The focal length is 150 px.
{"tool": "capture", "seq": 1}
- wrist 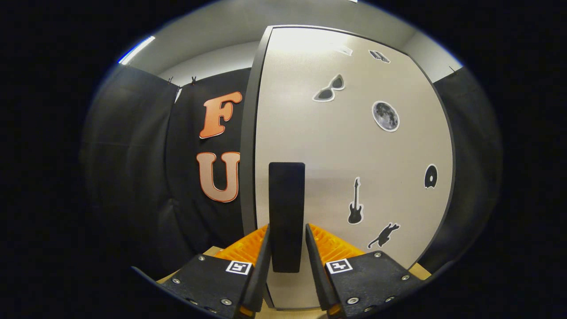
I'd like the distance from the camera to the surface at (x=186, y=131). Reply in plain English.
Roughly 75.0 cm from the viewpoint.
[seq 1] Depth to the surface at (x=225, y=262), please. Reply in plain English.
Around 6.1 cm.
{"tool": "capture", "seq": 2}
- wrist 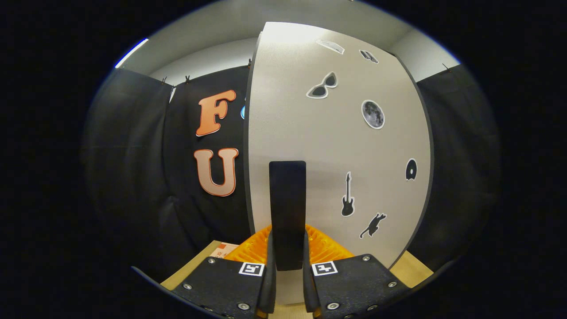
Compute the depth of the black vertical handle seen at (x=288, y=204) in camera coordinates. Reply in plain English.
About 12.4 cm from the camera.
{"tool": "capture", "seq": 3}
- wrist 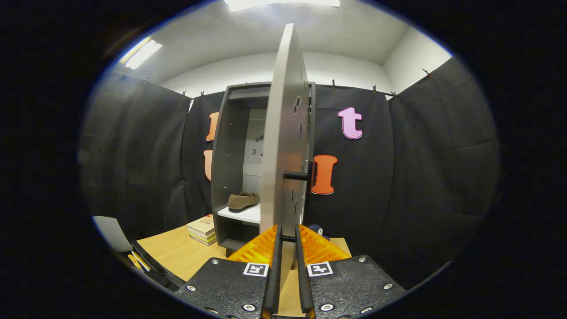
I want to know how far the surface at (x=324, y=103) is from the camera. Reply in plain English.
The depth is 92.5 cm.
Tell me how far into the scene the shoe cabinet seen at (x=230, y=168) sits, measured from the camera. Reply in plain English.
That's 63.5 cm.
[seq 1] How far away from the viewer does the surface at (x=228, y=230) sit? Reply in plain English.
Roughly 72.8 cm from the viewpoint.
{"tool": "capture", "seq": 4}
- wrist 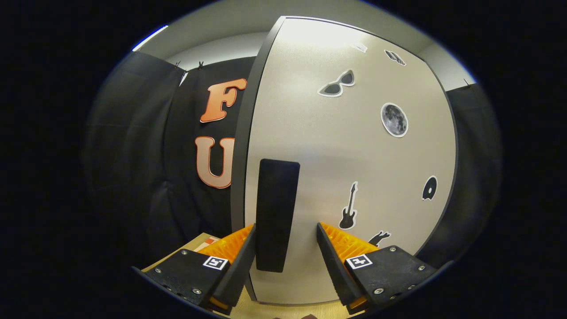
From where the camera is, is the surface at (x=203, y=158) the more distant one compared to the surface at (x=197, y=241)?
yes
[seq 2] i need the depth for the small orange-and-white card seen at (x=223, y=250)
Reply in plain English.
Somewhere near 47.1 cm.
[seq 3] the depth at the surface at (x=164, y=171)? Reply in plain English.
Somewhere near 87.2 cm.
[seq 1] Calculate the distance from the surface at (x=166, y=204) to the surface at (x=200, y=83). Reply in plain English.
Looks like 100.2 cm.
